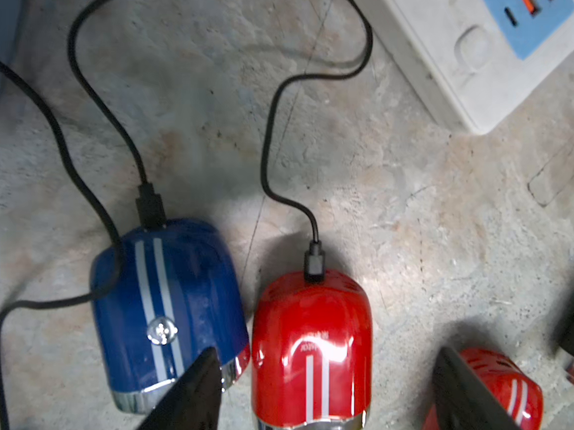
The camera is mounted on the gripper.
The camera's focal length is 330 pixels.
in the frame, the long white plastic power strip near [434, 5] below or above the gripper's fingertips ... Above
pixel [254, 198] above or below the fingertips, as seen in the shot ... Above
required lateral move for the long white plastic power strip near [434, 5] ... Right
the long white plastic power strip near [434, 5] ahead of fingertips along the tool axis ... 3 inches
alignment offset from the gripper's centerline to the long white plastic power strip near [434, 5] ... 2 inches right / 3 inches up
